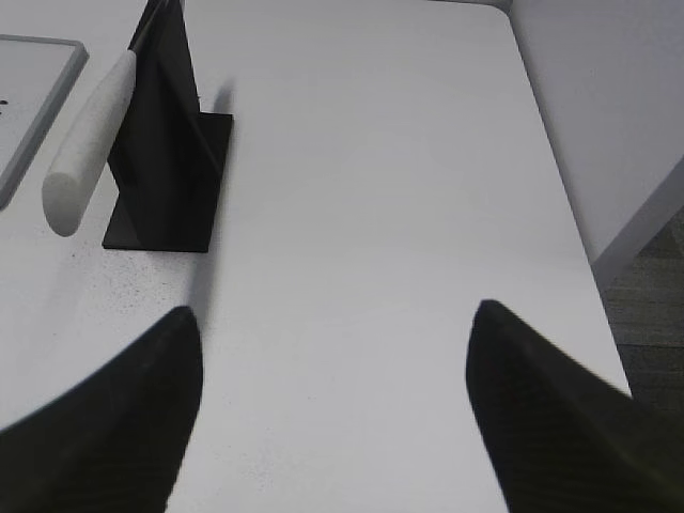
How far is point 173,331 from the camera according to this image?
0.102m

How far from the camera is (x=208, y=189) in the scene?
1.438ft

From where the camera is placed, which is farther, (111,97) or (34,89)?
(34,89)

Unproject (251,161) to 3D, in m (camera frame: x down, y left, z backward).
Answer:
(-0.067, 0.082, -0.466)

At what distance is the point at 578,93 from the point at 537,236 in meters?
0.143

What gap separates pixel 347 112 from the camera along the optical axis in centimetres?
51.2

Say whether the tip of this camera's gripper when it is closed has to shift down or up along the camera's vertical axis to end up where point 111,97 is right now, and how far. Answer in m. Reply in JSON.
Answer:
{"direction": "up", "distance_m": 0.102}

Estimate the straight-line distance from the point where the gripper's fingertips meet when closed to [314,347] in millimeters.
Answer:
251

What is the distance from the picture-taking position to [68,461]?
0.065m

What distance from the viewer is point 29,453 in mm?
66

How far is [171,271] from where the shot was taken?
39.4 centimetres

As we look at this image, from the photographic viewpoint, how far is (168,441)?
0.097 meters

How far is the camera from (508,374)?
97 mm

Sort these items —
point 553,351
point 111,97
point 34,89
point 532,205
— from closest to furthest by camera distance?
point 553,351
point 111,97
point 532,205
point 34,89

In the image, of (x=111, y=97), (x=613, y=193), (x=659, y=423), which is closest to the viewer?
(x=659, y=423)

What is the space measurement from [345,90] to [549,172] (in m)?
0.213

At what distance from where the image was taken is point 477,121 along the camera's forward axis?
0.518 meters

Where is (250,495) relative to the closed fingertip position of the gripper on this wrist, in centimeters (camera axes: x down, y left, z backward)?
(12.6, 5.4, -18.9)

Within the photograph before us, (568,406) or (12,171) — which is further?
(12,171)

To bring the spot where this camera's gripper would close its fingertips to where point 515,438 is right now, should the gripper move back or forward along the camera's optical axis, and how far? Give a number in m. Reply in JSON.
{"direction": "back", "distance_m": 0.026}

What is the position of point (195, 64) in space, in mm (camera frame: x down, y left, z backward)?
(-176, 152, -540)

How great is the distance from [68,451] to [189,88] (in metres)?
0.416

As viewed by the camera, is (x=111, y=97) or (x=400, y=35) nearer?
(x=111, y=97)

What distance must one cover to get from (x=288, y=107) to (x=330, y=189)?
0.369ft

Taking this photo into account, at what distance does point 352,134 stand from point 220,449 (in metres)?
0.297

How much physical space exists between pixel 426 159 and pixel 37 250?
0.328m

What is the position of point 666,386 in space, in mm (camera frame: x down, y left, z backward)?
(310, -668, -1096)
